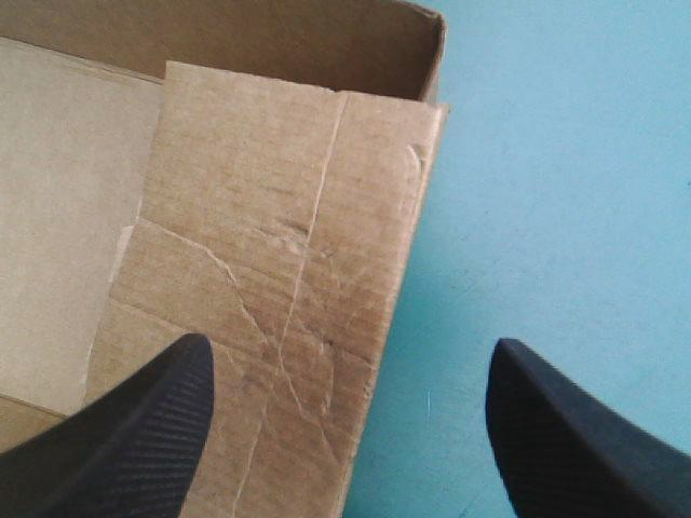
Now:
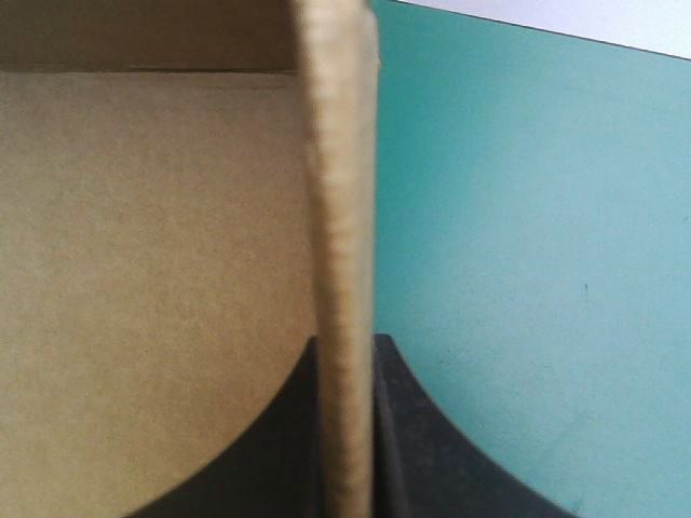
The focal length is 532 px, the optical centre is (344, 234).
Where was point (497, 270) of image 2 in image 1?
[557, 152]
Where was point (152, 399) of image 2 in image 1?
out of view
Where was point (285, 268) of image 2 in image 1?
out of view
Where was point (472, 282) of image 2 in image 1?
[516, 169]
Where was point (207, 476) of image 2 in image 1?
on the gripper
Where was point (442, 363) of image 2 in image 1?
[456, 292]
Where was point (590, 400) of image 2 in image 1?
[666, 359]
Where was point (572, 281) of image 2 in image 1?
[673, 178]
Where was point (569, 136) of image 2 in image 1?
out of view
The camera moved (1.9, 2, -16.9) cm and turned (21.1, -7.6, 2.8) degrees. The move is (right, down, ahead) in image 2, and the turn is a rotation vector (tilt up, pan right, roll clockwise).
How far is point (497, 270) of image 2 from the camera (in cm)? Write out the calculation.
In image 1: (557, 152)
Lens distortion: small
Without the rotation = (557, 152) rotated by (-21.1, 7.6, -2.8) degrees = (647, 339)
Disparity in x = 647 − 497 = 150 px
Pixels from centre = 647 − 344 = 303 px
Depth = (focal length × move right − pixels from centre × move ahead) ÷ disparity = (532 × 1.9 − 303 × (-16.9)) ÷ 150 = (1010.8 − (-5120.7)) ÷ 150 = 6131.5 ÷ 150 = 40.9 cm
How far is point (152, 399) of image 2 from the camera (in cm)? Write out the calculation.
In image 1: out of view, so can't triangulate
Estimated depth ≈ 17.2 cm
